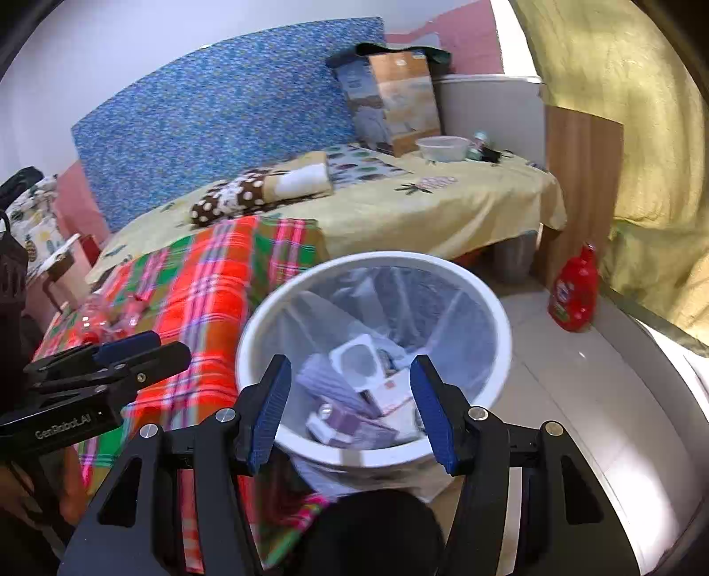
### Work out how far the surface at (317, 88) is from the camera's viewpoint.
115.4 centimeters

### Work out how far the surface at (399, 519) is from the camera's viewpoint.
16.2 centimeters

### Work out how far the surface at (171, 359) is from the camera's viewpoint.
13.0 centimeters

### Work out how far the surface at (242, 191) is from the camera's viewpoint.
75.8 centimeters

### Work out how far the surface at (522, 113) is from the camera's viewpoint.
64.7 centimeters

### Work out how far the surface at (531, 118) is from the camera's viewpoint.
62.1 centimeters

